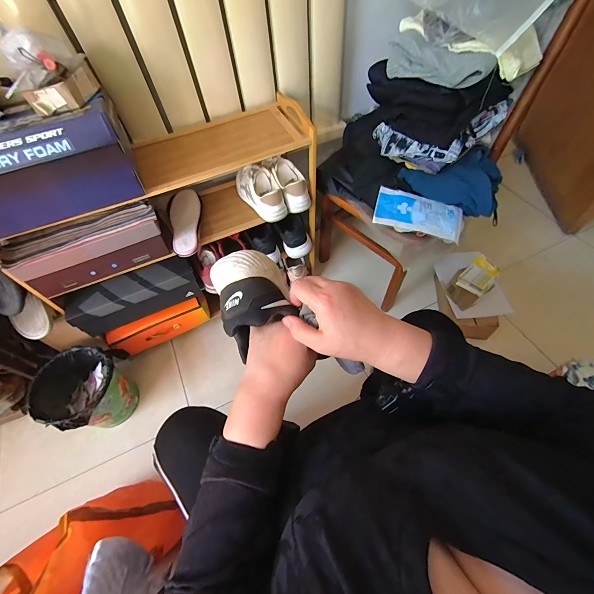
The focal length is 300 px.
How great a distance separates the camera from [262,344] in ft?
1.230

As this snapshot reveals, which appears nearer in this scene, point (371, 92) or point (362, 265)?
point (371, 92)

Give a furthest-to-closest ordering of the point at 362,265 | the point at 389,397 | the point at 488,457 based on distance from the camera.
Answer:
the point at 362,265, the point at 389,397, the point at 488,457

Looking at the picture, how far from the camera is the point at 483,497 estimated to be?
21.3cm

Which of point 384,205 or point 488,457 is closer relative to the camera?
point 488,457

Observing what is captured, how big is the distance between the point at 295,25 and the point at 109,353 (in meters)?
1.073

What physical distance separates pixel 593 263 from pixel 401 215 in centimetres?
112.2

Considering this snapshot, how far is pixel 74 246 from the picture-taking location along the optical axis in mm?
682

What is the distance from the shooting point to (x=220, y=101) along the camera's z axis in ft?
2.677

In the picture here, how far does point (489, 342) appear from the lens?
1112 mm

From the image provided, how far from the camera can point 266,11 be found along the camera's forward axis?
0.711 meters

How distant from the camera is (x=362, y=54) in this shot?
2.993 feet

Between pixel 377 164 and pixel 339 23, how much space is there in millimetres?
384

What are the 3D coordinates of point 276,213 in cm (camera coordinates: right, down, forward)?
(-6.0, -24.0, 84.5)

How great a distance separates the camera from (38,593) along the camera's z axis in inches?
19.73

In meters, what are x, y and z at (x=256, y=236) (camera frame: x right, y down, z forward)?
(-0.131, -0.195, 0.959)

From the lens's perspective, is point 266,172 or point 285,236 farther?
point 285,236

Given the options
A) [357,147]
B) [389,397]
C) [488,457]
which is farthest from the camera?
[357,147]

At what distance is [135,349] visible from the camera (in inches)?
40.51

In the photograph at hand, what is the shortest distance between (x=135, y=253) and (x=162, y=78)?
0.435 metres

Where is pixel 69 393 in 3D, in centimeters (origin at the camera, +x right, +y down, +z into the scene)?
(-73.3, 31.1, 95.0)

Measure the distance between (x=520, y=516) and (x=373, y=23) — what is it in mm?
1114

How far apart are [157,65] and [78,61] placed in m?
0.180
